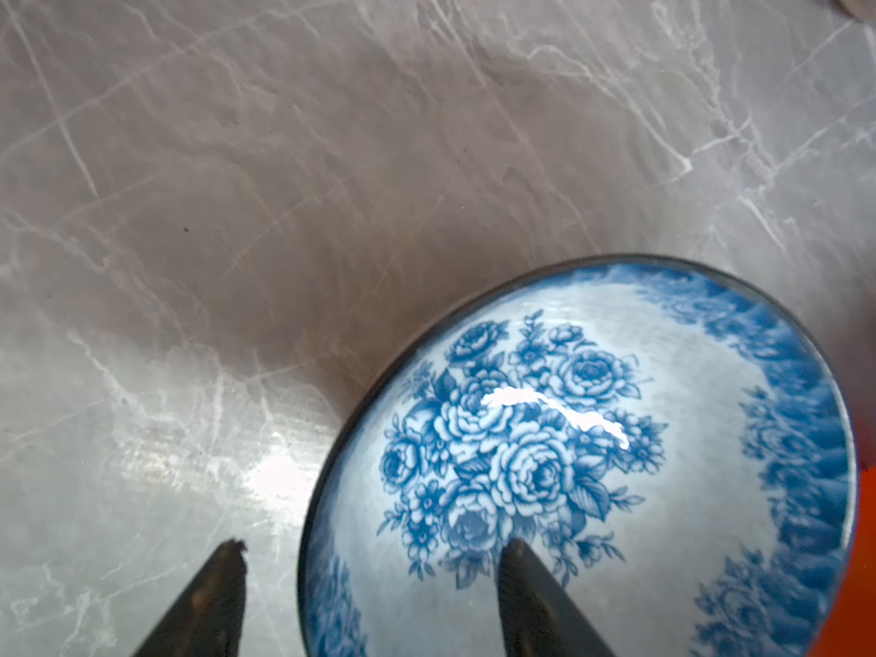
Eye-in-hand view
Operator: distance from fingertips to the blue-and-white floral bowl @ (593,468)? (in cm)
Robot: About 8.1 cm.
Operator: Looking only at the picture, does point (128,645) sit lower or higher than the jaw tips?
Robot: Lower.
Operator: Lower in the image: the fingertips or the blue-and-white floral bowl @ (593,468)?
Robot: The fingertips.
